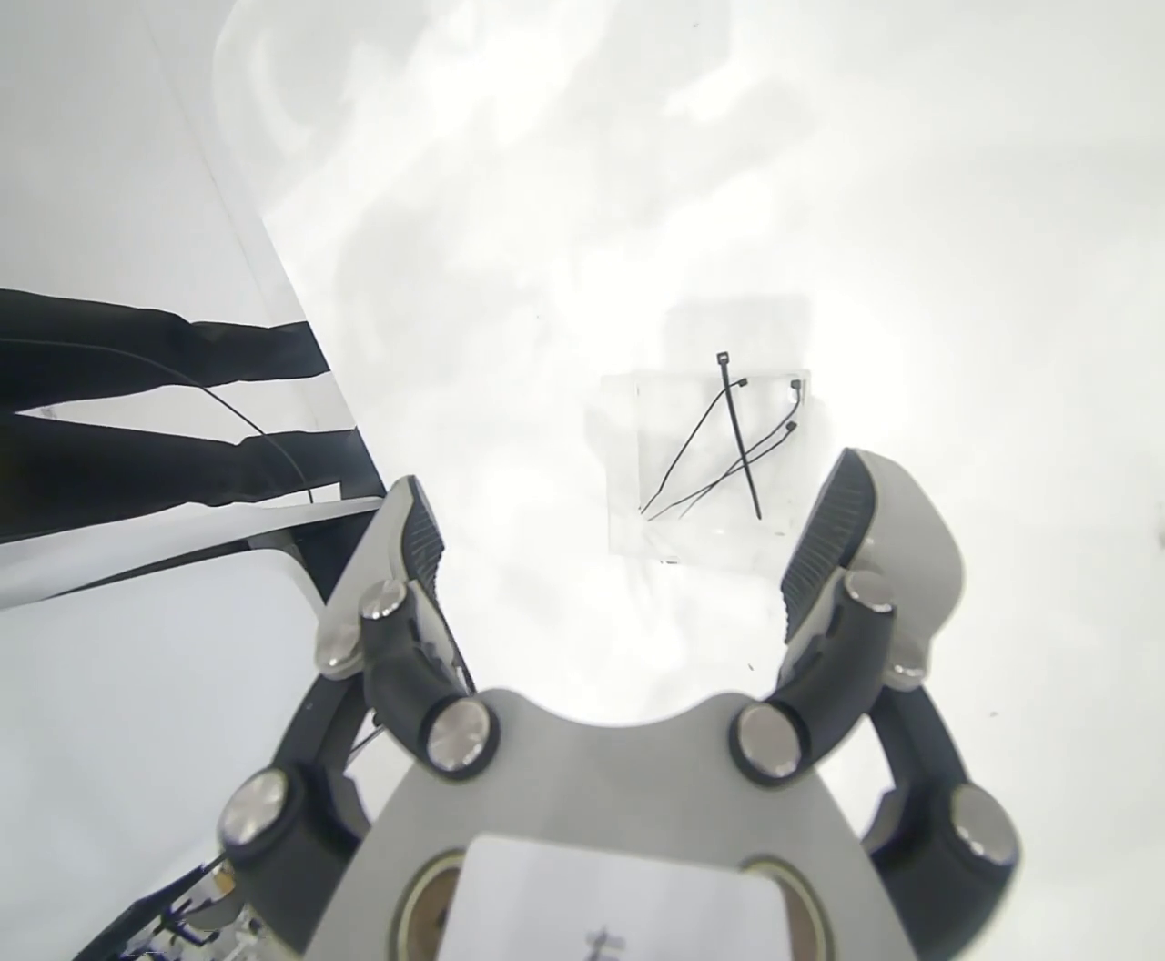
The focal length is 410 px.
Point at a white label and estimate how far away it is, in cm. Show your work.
Pixel: (528, 899)
Edge pixels: (454, 898), (782, 898)
Size in pixels = 782 - 454 = 328 px
True size ≈ 3.4 cm
Distance from the camera = focal length · true size / size in pixels = 410 · 3.4 / 328 = 4.2 cm
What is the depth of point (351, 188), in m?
0.28
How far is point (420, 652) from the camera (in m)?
0.07
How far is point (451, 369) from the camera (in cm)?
27.9
